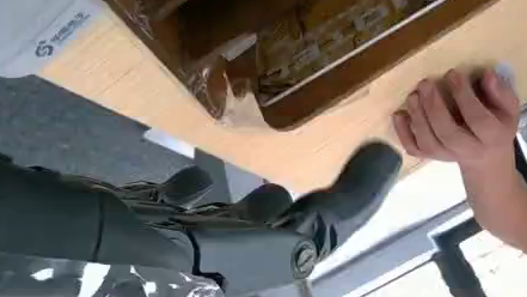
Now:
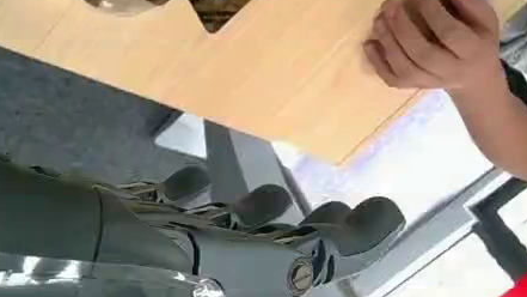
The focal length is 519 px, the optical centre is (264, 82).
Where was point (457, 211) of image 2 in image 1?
[420, 238]
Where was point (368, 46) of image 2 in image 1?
[397, 115]
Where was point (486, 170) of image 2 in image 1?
[456, 204]
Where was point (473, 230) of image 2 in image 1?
[433, 258]
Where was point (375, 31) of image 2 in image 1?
[407, 104]
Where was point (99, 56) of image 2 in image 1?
[155, 107]
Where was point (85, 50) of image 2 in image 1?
[144, 101]
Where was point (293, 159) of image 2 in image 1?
hidden
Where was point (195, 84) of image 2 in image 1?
[234, 136]
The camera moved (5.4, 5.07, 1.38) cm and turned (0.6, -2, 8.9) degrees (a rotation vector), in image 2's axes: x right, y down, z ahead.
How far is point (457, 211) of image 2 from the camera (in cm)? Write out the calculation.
In image 1: (420, 238)
Lens distortion: small
Corrected for the turn = (420, 238) rotated by (-0.6, 2, -8.9) degrees = (464, 218)
Shift in x = 464 - 457 = 7 px, too small to triangulate
Estimated depth ≈ 327.9 cm
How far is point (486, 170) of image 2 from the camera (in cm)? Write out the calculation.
In image 1: (456, 204)
Lens distortion: small
Corrected for the turn = (456, 204) rotated by (-0.6, 2, -8.9) degrees = (495, 178)
Shift in x = 495 - 486 = 9 px, too small to triangulate
Estimated depth ≈ 316.4 cm
